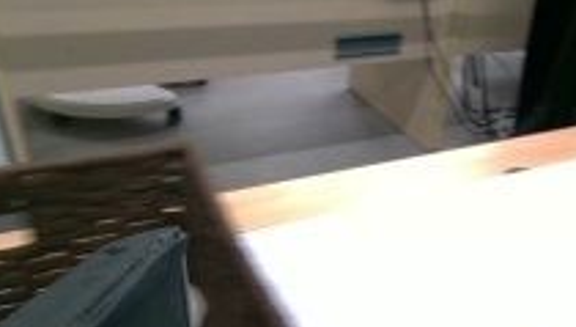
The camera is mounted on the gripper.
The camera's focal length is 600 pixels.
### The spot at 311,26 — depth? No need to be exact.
63 inches

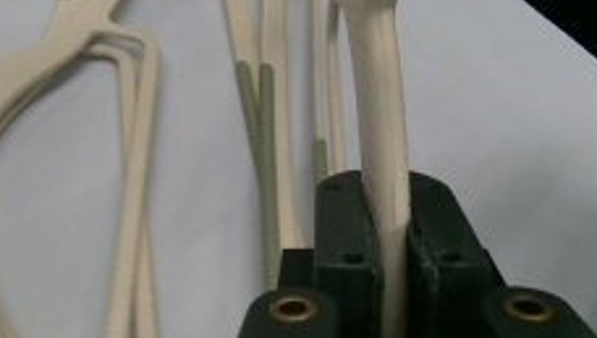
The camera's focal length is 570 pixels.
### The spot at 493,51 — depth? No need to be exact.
14 inches

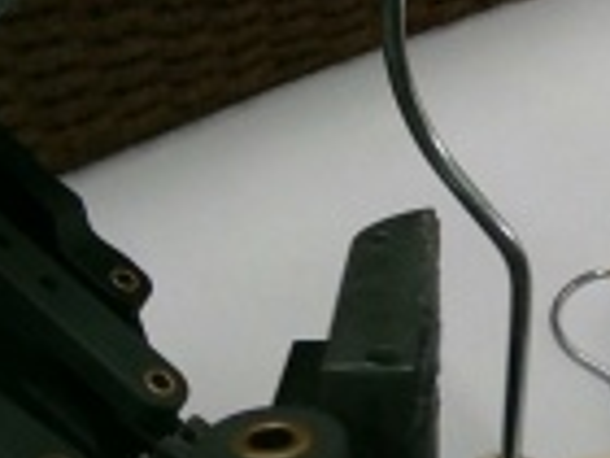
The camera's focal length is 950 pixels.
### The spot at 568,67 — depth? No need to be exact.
16 inches

